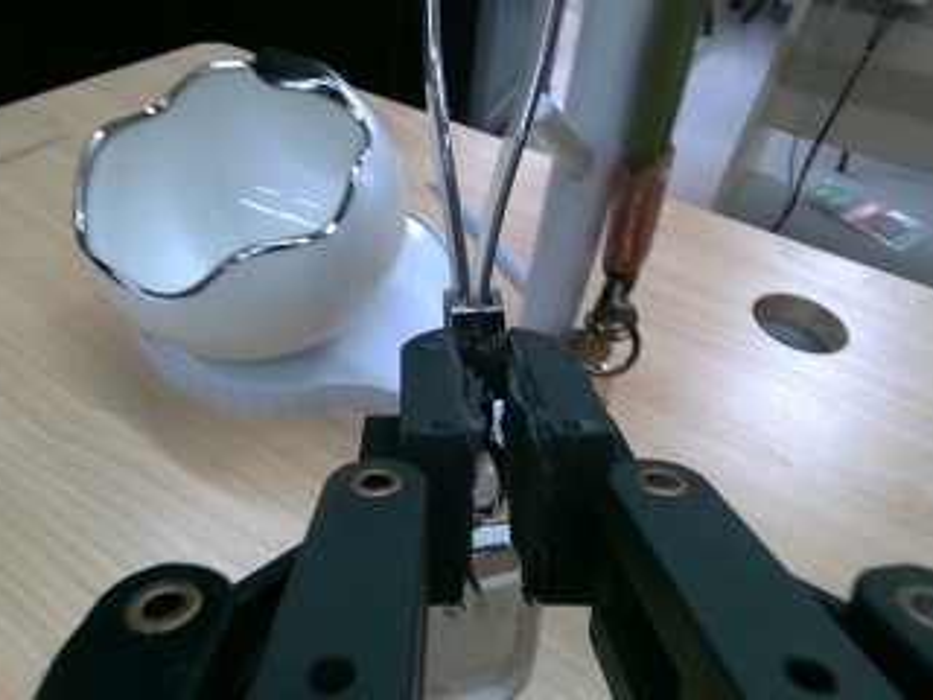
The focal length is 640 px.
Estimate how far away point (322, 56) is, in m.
1.41
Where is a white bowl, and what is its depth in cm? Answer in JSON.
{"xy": [240, 188], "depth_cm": 31.0}
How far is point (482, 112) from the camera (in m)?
1.58
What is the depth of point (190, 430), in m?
0.27
